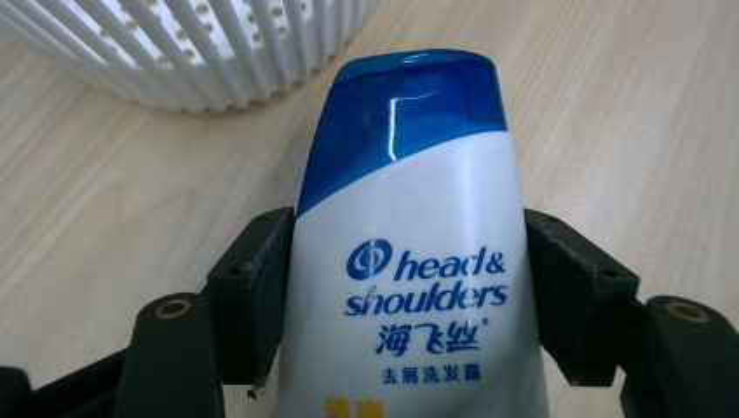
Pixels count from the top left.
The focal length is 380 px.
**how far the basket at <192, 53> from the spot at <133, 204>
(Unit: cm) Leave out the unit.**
5.7

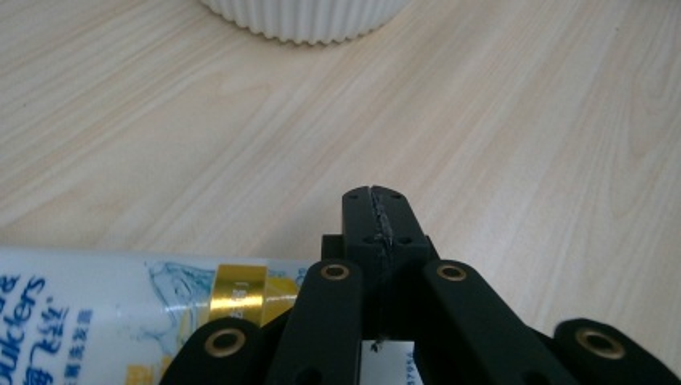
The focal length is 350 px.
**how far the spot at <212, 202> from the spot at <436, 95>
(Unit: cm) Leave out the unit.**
12.0

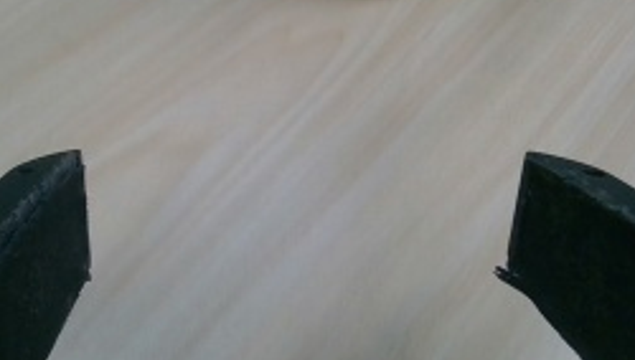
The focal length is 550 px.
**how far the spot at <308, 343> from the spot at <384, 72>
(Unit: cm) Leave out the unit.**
11.0

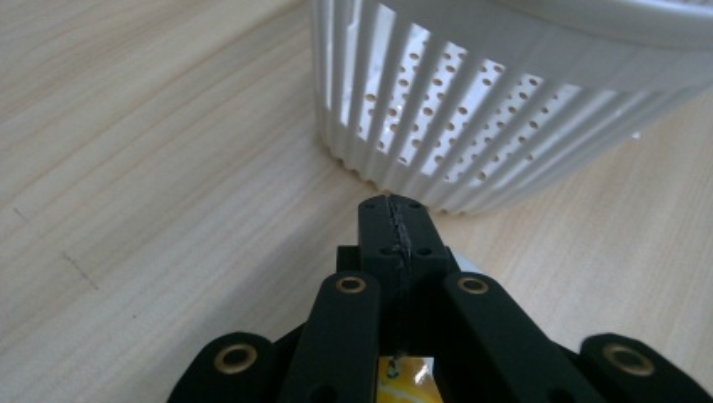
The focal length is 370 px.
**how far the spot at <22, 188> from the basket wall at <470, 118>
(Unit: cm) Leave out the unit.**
15.7

